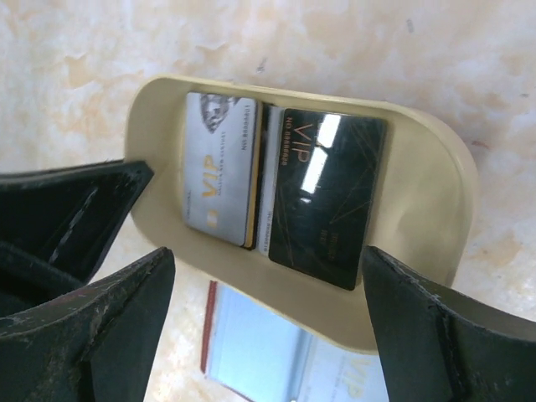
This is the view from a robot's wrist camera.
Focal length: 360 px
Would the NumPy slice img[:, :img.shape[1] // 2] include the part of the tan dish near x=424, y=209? no
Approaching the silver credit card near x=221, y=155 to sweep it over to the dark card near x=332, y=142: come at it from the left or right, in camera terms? left
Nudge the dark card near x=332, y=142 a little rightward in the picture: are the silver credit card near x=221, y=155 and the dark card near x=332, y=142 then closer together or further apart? further apart
